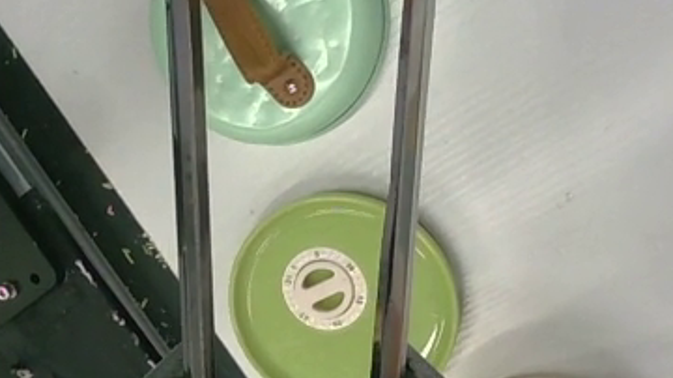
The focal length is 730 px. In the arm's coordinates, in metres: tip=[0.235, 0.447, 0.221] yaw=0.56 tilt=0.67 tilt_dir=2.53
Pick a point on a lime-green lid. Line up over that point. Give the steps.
Lime-green lid: pixel (307, 270)
Going straight down, the gripper lands at: (426, 185)
Gap right in the picture ≈ -0.054 m
Gap up in the picture ≈ -0.043 m
Picture right, in the arm's axes = (cos(yaw), sin(yaw)) = (cos(0.56), sin(0.56)) = (0.847, 0.531)
Picture up, in the arm's axes = (-sin(yaw), cos(yaw)) = (-0.531, 0.847)
Move = gap right · picture right + gap up · picture up = -0.054 · (0.847, 0.531) + (-0.043) · (-0.531, 0.847) = (-0.023, -0.065) m
Target = tip + move = (0.235, 0.447) + (-0.023, -0.065) = (0.212, 0.382) m
Distance to move = √((-0.023)² + (-0.065)²) = 0.069 m
Lined up to begin with (within 0.02 m)? 0.069 ≥ 0.02, so no
